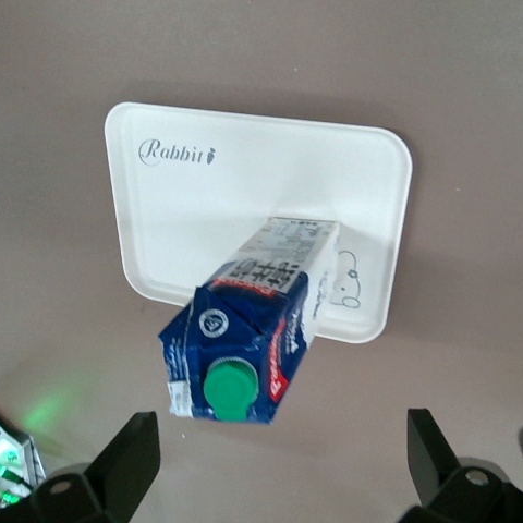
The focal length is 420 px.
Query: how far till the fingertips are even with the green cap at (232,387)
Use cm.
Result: 9
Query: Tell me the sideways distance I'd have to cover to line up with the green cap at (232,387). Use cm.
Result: 4 to the left
